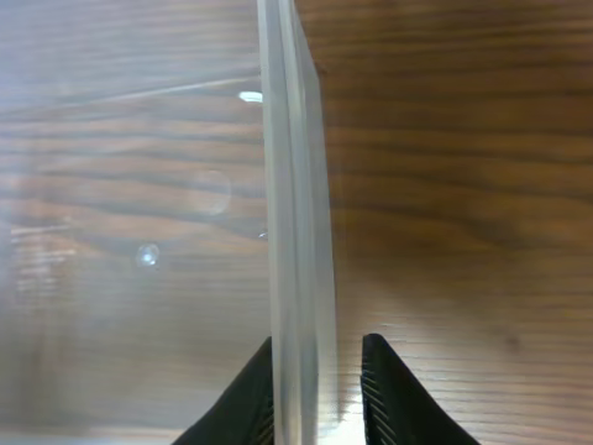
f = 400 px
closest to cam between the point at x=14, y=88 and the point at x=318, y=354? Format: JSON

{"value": "point at x=318, y=354"}

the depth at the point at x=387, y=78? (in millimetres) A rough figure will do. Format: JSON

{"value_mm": 172}

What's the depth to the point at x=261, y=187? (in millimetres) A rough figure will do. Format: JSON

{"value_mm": 182}

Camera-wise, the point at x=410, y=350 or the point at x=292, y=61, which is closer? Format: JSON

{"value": "point at x=410, y=350"}

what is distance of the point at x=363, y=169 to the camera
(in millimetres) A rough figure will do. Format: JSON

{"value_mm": 171}

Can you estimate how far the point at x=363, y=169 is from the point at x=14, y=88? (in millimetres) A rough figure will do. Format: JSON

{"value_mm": 199}

